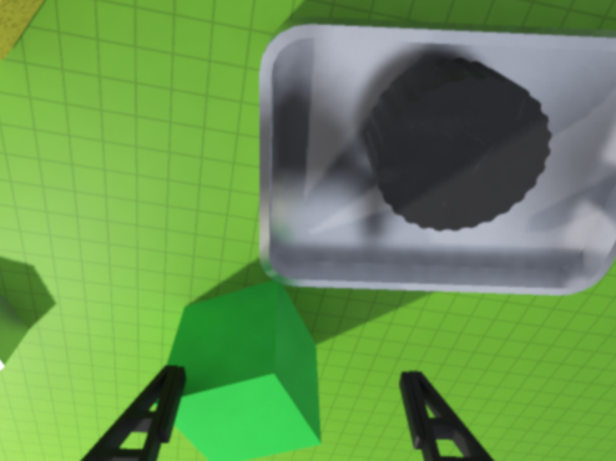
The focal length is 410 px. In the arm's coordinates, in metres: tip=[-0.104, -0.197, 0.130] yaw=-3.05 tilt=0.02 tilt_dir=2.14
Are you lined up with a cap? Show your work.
Cap: at (455, 143)
Where the gripper would land: (293, 288)
Offset right in the picture ~ 0.038 m
Offset up in the picture ~ 0.068 m
Picture right, in the arm's axes = (cos(yaw), sin(yaw)) = (cos(-3.05), sin(-3.05)) = (-0.996, -0.091)
Picture up, in the arm's axes = (-sin(yaw), cos(yaw)) = (0.091, -0.996)
Move = offset right * picture right + offset up * picture up = 0.038 * (-0.996, -0.091) + 0.068 * (0.091, -0.996) = (-0.032, -0.071) m
New position = tip + move = (-0.104, -0.197) + (-0.032, -0.071) = (-0.136, -0.268) m
Distance to move = sqrt((-0.032)**2 + (-0.071)**2) = 0.078 m
Lined up (within 0.02 m)? 0.078 >= 0.02, so no
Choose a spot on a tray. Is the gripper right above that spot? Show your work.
Tray: at (525, 247)
Where the gripper would land: (293, 288)
Offset right in the picture ~ 0.078 m
Offset up in the picture ~ 0.023 m
Picture right, in the arm's axes = (cos(yaw), sin(yaw)) = (cos(-3.05), sin(-3.05)) = (-0.996, -0.091)
Picture up, in the arm's axes = (-sin(yaw), cos(yaw)) = (0.091, -0.996)
Move = offset right * picture right + offset up * picture up = 0.078 * (-0.996, -0.091) + 0.023 * (0.091, -0.996) = (-0.076, -0.030) m
New position = tip + move = (-0.104, -0.197) + (-0.076, -0.030) = (-0.180, -0.227) m
Distance to move = sqrt((-0.076)**2 + (-0.030)**2) = 0.082 m
Lined up (within 0.02 m)? 0.082 >= 0.02, so no
